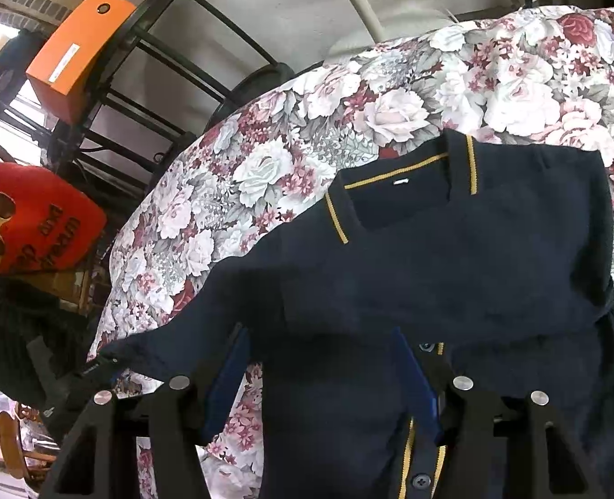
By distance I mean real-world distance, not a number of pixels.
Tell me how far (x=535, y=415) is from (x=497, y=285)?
152 millimetres

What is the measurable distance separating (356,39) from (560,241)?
2.275 feet

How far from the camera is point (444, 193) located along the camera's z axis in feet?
0.739

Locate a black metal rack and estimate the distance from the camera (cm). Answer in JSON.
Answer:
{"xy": [164, 62], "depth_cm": 64.3}

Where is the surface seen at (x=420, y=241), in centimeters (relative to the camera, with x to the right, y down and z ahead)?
(9.8, -0.8, 22.6)

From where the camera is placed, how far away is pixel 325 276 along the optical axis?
0.901ft

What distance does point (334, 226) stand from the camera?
28.3 cm

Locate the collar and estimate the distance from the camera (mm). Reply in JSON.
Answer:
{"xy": [403, 174], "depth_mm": 257}

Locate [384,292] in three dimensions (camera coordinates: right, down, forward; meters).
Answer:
(0.067, 0.037, 0.233)

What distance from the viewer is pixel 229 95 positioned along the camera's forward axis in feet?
1.765

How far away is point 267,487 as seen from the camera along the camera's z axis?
21.1cm

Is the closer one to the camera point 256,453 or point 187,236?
point 256,453

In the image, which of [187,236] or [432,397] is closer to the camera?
[432,397]

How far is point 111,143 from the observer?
2.375 ft

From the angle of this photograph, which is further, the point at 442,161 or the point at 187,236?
the point at 187,236

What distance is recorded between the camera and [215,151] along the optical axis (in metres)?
0.436

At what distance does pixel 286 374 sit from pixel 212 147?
37.7cm

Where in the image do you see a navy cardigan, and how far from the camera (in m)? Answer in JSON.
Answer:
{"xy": [457, 266], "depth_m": 0.199}

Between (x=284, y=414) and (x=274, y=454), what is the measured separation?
4.9cm

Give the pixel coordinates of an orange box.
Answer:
(80, 43)

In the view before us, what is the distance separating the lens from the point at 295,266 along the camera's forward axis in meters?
0.296

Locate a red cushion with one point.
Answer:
(34, 220)

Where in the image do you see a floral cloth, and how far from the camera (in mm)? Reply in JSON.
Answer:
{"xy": [302, 129], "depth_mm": 347}
